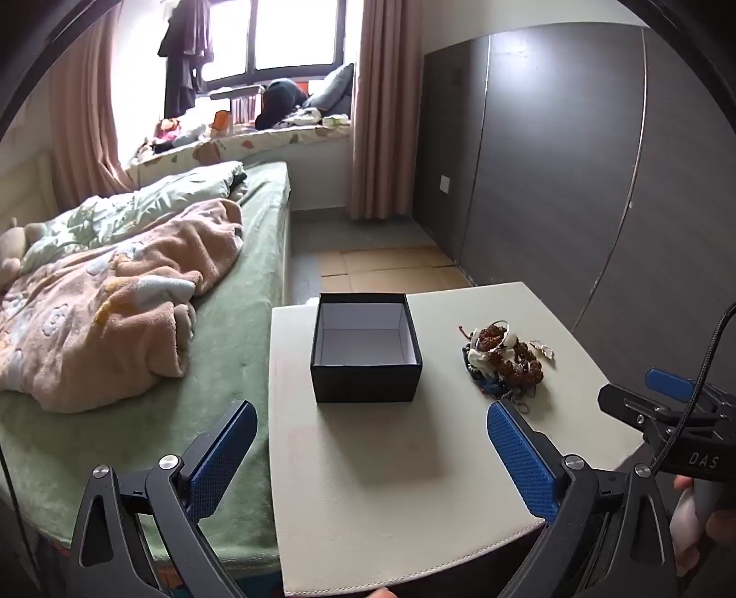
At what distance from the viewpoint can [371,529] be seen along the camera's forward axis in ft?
0.605

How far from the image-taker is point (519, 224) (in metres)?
0.871

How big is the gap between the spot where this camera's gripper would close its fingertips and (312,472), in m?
0.147

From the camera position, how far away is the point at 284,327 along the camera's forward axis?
0.367 meters

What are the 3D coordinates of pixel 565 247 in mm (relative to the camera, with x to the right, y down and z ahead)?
(583, -217, 681)

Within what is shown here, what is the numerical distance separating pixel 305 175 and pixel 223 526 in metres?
1.766

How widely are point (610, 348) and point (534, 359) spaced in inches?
19.61

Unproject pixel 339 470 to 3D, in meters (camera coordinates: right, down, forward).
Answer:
(-0.028, 0.134, 0.227)

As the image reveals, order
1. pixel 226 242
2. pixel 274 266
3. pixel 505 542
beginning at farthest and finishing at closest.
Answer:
pixel 274 266, pixel 226 242, pixel 505 542

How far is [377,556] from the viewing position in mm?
165

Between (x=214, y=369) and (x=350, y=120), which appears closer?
(x=214, y=369)

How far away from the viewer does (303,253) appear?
1446 mm

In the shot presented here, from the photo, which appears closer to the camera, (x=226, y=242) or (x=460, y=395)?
(x=460, y=395)

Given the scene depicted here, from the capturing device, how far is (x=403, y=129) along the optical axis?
1.374 meters

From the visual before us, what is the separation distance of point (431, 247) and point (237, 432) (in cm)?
156.7

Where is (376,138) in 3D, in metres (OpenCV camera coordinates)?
(0.038, -1.031, 1.373)

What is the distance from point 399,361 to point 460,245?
1.138 m

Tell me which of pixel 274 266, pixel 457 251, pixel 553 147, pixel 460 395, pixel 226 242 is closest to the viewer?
pixel 460 395

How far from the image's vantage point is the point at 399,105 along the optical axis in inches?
50.32

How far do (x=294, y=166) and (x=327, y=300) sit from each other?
152.6 centimetres

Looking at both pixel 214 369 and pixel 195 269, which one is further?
pixel 195 269

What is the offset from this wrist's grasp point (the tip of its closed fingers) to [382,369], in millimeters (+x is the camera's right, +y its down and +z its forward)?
(11, 10, 122)

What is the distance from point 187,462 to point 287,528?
6.84 inches

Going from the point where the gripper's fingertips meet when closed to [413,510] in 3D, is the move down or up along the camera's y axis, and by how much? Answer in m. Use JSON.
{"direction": "down", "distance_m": 0.126}

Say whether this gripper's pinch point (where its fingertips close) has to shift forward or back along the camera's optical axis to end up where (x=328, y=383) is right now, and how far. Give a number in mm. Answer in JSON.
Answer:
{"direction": "forward", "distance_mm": 130}

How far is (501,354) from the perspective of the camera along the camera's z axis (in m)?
0.297

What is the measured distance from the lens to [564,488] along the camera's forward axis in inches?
2.18
